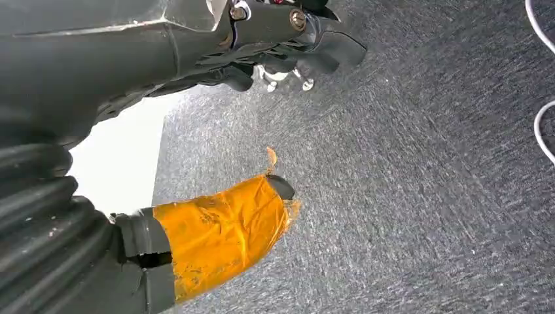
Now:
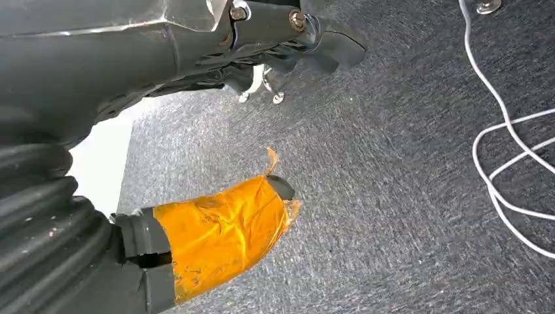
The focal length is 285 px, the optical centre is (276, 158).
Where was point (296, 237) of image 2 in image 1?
[331, 227]
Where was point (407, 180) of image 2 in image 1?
[454, 164]
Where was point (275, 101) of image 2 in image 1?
[304, 88]
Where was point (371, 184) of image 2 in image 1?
[413, 169]
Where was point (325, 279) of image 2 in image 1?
[365, 270]
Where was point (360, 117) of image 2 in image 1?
[397, 99]
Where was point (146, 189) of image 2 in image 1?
[178, 182]
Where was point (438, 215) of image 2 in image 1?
[493, 200]
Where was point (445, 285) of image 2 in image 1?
[505, 277]
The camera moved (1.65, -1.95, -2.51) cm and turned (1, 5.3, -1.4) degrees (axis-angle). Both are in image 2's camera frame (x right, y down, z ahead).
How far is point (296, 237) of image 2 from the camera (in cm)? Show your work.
In image 1: (331, 227)
Lens distortion: small
Corrected for the turn = (331, 227) rotated by (-1, -5.3, 1.4) degrees = (303, 232)
Parallax in x = 303 - 296 = 7 px, too small to triangulate
Estimated depth ≈ 75.4 cm
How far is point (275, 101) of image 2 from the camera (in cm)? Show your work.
In image 1: (304, 88)
Lens distortion: small
Corrected for the turn = (304, 88) rotated by (-1, -5.3, 1.4) degrees = (279, 94)
Parallax in y = 94 - 101 = -7 px, too small to triangulate
Estimated depth ≈ 105.9 cm
